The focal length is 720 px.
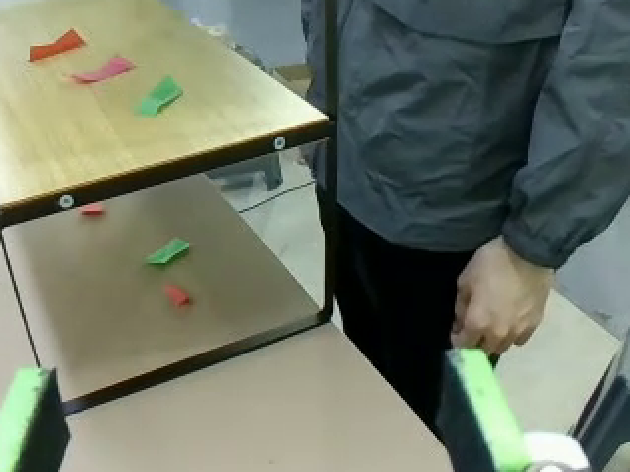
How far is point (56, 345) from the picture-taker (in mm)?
497

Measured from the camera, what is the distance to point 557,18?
1.640 feet

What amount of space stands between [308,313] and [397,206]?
0.498 ft

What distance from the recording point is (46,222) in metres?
0.627

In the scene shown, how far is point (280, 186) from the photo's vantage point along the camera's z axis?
2414 millimetres

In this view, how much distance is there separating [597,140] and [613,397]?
2.421 feet

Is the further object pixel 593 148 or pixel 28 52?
pixel 28 52

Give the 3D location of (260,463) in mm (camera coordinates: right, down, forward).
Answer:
(-31, 138, 422)

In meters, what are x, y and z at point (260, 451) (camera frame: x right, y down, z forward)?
(-0.031, 0.133, 0.430)

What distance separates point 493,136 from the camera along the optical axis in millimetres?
564

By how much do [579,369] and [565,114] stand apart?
1259mm

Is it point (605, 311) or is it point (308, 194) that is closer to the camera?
point (605, 311)

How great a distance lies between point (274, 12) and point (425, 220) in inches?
106.32

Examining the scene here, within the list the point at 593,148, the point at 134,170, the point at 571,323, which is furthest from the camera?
the point at 571,323

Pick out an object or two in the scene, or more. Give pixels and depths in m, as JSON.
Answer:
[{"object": "shelf", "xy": [124, 124], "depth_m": 0.428}]

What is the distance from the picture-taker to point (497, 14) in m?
0.501

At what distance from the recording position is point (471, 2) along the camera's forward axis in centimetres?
50.4

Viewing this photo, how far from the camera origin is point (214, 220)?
0.636 metres
